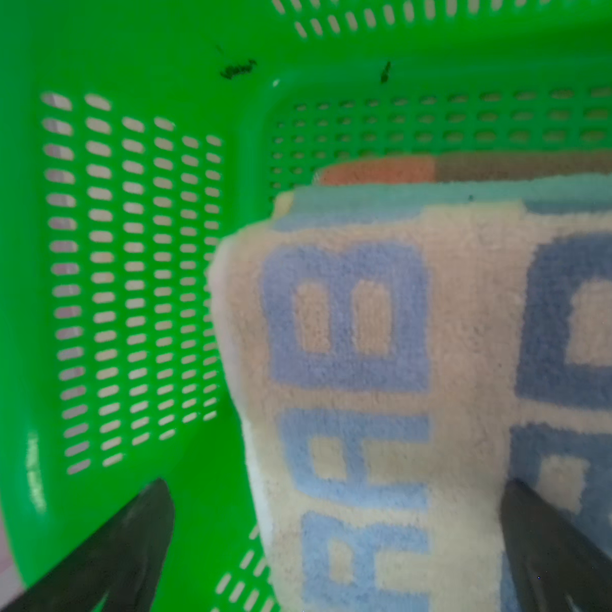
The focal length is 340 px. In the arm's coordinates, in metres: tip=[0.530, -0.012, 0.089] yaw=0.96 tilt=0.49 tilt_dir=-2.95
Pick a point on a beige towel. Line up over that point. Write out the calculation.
Beige towel: pixel (603, 355)
Going straight down, the gripper lands at: (345, 475)
Error right in the image ~ 0.062 m
Error up in the image ~ 0.042 m
Image right, in the arm's axes = (cos(yaw), sin(yaw)) = (cos(0.96), sin(0.96)) = (0.574, 0.819)
Image up, in the arm's axes = (-sin(yaw), cos(yaw)) = (-0.819, 0.574)
Move = error right * image right + error up * image up = 0.062 * (0.574, 0.819) + 0.042 * (-0.819, 0.574) = (0.001, 0.075) m
Goal = tip + move = (0.530, -0.012) + (0.001, 0.075) = (0.531, 0.063) m
Distance to move = sqrt(0.001**2 + 0.075**2) = 0.075 m
Lined up before moving (within 0.02 m)? 0.075 >= 0.02, so no
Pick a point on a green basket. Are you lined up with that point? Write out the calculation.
Green basket: pixel (144, 118)
Going straight down, the gripper lands at: (345, 475)
Error right in the image ~ -0.089 m
Error up in the image ~ 0.113 m
Image right, in the arm's axes = (cos(yaw), sin(yaw)) = (cos(0.96), sin(0.96)) = (0.574, 0.819)
Image up, in the arm's axes = (-sin(yaw), cos(yaw)) = (-0.819, 0.574)
Move = error right * image right + error up * image up = -0.089 * (0.574, 0.819) + 0.113 * (-0.819, 0.574) = (-0.144, -0.008) m
Goal = tip + move = (0.530, -0.012) + (-0.144, -0.008) = (0.386, -0.020) m
Distance to move = sqrt((-0.144)**2 + (-0.008)**2) = 0.144 m
Lined up (within 0.02 m)? 0.144 >= 0.02, so no
